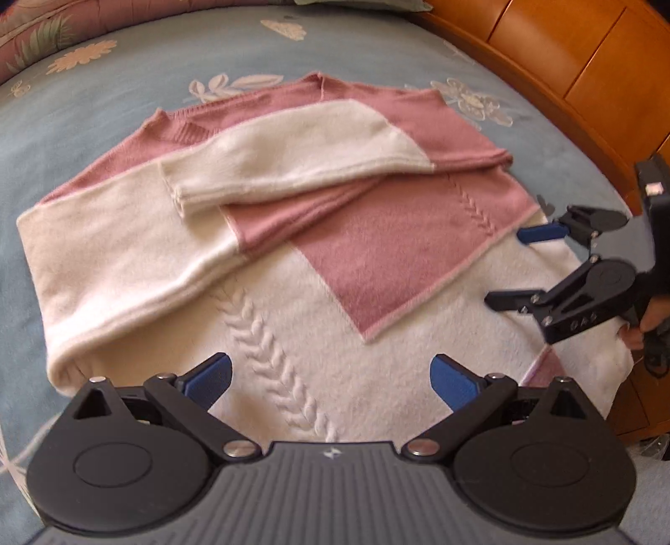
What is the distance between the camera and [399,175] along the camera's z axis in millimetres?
262

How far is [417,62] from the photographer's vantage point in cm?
47.5

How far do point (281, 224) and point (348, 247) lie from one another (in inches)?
1.89

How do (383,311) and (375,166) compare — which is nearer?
(383,311)

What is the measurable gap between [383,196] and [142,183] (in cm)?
19.1

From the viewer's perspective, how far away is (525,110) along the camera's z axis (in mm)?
511

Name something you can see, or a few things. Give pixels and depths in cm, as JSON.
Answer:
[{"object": "blue floral bedspread", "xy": [105, 105], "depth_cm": 24.6}]

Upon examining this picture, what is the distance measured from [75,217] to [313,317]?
18.8 centimetres

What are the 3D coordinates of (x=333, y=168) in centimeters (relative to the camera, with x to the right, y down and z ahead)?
(0.1, -8.8, 23.1)

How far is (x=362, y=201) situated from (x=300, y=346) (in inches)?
4.90

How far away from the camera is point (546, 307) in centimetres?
17.6

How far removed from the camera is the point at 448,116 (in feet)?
1.109

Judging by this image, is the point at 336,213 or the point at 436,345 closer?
the point at 436,345

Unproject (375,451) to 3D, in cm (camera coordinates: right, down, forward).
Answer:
(0.9, 3.6, 6.0)

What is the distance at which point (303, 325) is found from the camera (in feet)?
0.584

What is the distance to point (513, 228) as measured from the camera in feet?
0.901

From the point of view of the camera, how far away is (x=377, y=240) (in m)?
0.222

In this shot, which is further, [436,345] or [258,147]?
[258,147]
